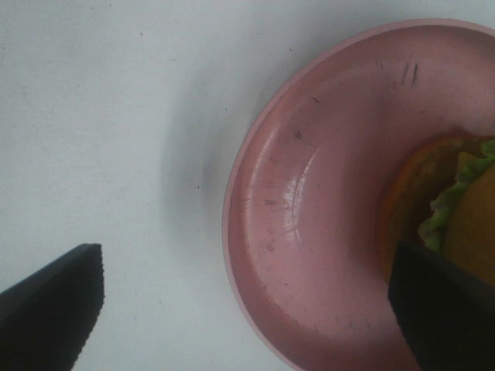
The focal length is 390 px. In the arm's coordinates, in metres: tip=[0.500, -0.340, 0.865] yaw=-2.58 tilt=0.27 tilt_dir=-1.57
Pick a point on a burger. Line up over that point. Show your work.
Burger: at (442, 209)
Going straight down, the gripper lands at: (223, 214)
Gap right in the picture: about 0.097 m
Gap up in the picture: about 0.008 m
Picture right, in the arm's axes = (cos(yaw), sin(yaw)) = (cos(-2.58), sin(-2.58)) = (-0.846, -0.533)
Picture up, in the arm's axes = (-sin(yaw), cos(yaw)) = (0.533, -0.846)
Move = gap right * picture right + gap up * picture up = 0.097 * (-0.846, -0.533) + 0.008 * (0.533, -0.846) = (-0.078, -0.058) m
Target = tip + move = (0.500, -0.340) + (-0.078, -0.058) = (0.422, -0.398) m
Length of the move = sqrt((-0.078)^2 + (-0.058)^2) = 0.097 m
Lined up already (within 0.02 m)? 0.097 >= 0.02, so no
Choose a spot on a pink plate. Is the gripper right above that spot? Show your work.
Pink plate: at (407, 83)
Going straight down, the gripper lands at: (223, 214)
Gap right in the picture: about 0.097 m
Gap up in the picture: about 0.066 m
Picture right, in the arm's axes = (cos(yaw), sin(yaw)) = (cos(-2.58), sin(-2.58)) = (-0.846, -0.533)
Picture up, in the arm's axes = (-sin(yaw), cos(yaw)) = (0.533, -0.846)
Move = gap right * picture right + gap up * picture up = 0.097 * (-0.846, -0.533) + 0.066 * (0.533, -0.846) = (-0.047, -0.108) m
Target = tip + move = (0.500, -0.340) + (-0.047, -0.108) = (0.453, -0.448) m
Length of the move = sqrt((-0.047)^2 + (-0.108)^2) = 0.118 m
Lined up (within 0.02 m)? 0.118 >= 0.02, so no
